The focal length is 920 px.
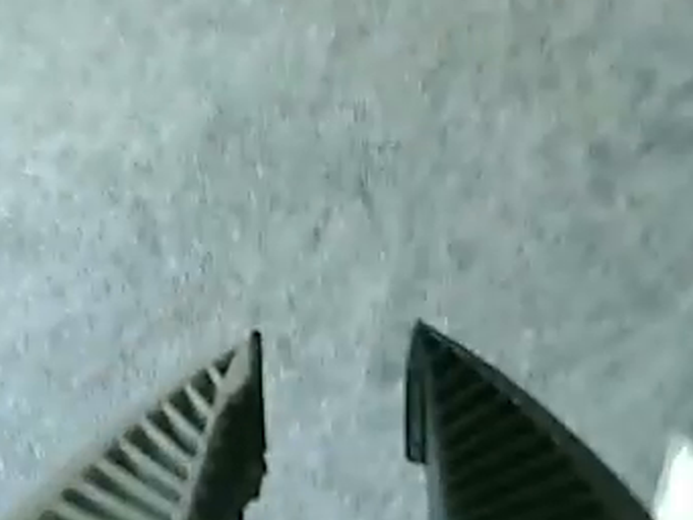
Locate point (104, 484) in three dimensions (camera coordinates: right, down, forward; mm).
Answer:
(-26, 24, 98)

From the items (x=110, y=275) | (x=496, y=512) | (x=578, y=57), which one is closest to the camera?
(x=496, y=512)

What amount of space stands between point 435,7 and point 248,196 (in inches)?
3.01

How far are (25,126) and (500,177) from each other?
19.8 centimetres

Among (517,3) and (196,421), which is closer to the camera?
(196,421)

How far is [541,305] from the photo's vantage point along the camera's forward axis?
8.57 inches

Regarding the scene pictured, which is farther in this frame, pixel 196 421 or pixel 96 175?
pixel 96 175

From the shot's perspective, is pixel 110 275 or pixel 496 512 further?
pixel 110 275

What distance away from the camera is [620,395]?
20.8cm

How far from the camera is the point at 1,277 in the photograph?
334 mm

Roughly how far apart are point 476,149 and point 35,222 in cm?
17.5

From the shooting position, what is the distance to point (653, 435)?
0.669ft

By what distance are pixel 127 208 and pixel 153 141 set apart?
2.4cm

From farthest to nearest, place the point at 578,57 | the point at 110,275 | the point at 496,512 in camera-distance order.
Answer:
the point at 110,275
the point at 578,57
the point at 496,512

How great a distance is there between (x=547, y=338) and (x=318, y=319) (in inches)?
2.55

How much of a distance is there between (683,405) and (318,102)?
0.408 feet

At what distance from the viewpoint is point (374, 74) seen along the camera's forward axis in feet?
0.81

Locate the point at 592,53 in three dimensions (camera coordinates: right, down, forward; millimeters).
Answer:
(58, -49, 215)

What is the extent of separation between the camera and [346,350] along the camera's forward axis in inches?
9.68

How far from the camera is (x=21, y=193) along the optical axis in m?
0.33

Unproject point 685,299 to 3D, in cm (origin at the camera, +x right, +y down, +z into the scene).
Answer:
(7.3, 0.9, 20.0)

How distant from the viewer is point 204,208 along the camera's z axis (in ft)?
0.91

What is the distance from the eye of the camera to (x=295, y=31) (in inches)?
10.44
